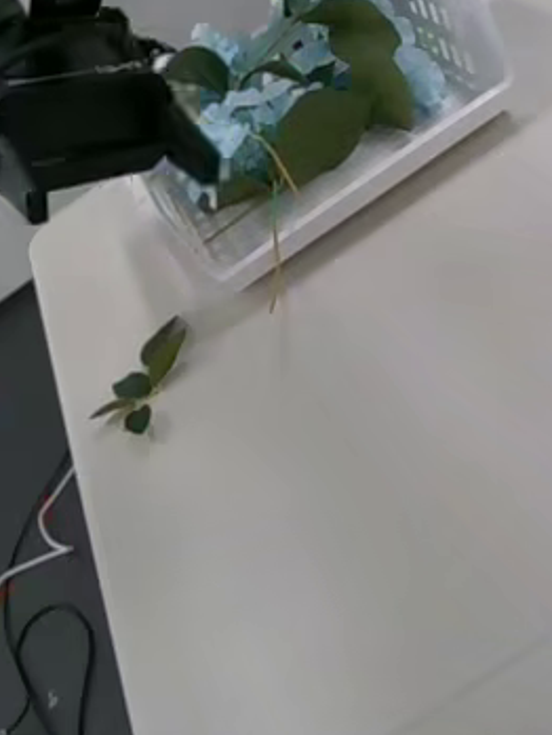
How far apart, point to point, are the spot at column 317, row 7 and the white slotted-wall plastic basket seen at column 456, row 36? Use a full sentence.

A string stretched from the spot at column 317, row 7 to the white slotted-wall plastic basket seen at column 456, row 36 would measure 13.9 centimeters.

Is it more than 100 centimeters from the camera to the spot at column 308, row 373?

No

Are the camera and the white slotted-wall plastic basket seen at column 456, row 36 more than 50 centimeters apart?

Yes

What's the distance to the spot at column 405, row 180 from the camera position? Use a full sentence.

The camera is separated from the spot at column 405, row 180 by 79.6 centimeters.

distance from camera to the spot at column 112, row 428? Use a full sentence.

The range from the camera to the spot at column 112, row 428 is 77.0 centimeters.

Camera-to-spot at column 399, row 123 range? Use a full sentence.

The depth of the spot at column 399, row 123 is 82.4 centimeters.

